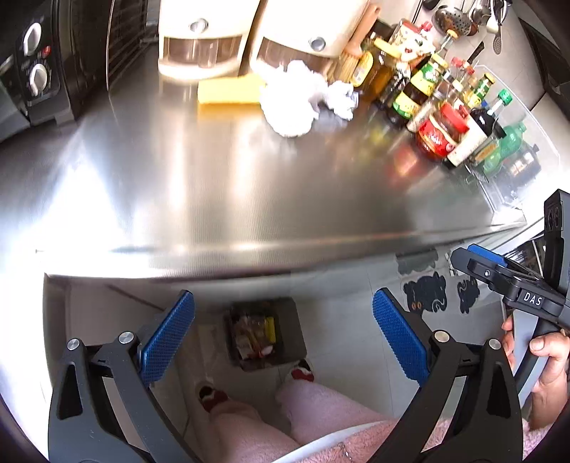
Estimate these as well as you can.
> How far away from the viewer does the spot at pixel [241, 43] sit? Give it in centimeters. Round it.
27
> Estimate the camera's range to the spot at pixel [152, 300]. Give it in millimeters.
424
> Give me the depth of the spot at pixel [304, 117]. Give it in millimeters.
217
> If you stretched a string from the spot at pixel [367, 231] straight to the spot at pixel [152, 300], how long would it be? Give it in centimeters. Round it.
47
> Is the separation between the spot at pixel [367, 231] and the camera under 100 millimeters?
no
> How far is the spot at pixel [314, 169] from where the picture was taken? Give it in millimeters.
228
